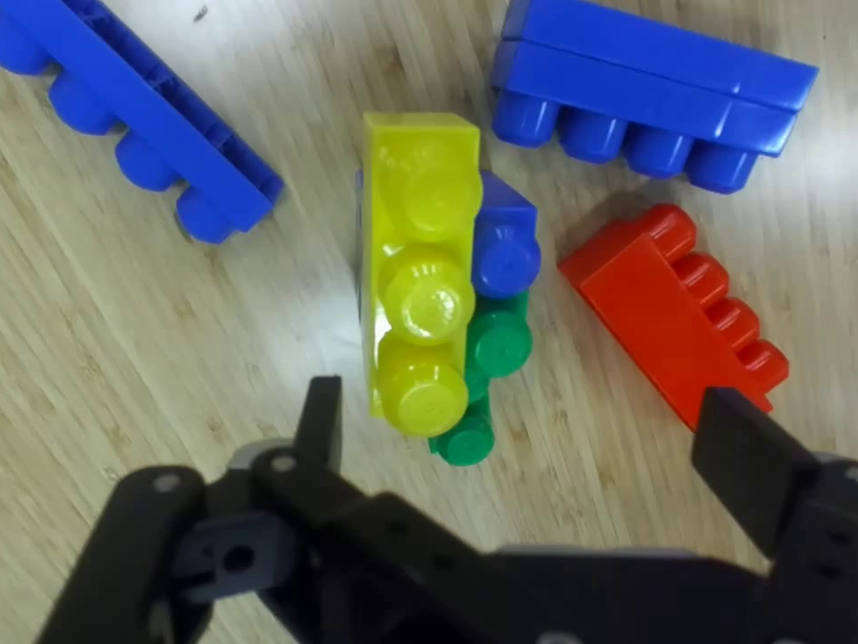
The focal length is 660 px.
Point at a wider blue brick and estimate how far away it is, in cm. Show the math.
Location: (681, 128)
Edges: (627, 161), (649, 74)
Size in pixels = sqrt((649 - 627)**2 + (161 - 74)**2) = 90 px
Real size ~ 3.8 cm
Depth = focal length * real size / size in pixels = 660 * 3.8 / 90 = 27.9 cm
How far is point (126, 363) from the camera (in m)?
0.319
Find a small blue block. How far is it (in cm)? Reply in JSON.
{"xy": [117, 88], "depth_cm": 24.2}
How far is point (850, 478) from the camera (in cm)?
11.5
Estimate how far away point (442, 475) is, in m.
0.367
